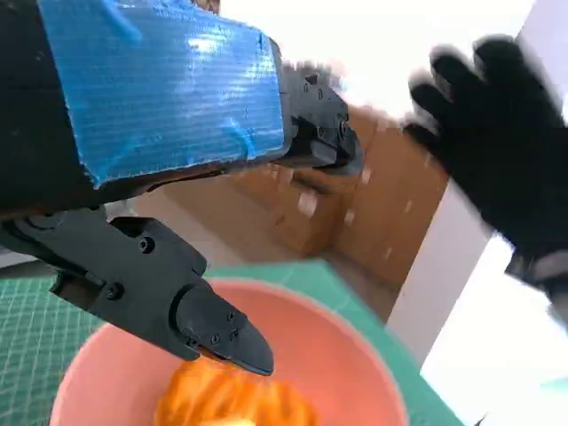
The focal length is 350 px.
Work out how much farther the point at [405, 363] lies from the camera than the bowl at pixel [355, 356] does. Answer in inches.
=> Just about 4.7 inches.
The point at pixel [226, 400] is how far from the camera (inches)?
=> Somewhere near 8.8 inches.
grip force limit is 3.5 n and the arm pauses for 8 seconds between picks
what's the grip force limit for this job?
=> the grip force limit is 3.5 n.
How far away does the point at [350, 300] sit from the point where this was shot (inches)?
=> About 18.3 inches from the camera.
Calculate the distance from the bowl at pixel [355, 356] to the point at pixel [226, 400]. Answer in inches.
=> I'd say 3.8 inches.
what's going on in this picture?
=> a black robot gripper with blue tape on it is over a pink bowl with something orange inside, with a black gloved-looking hand off to the right and wooden cabinets in the background.
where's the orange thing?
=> in the pink bowl
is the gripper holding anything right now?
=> no, it looks empty
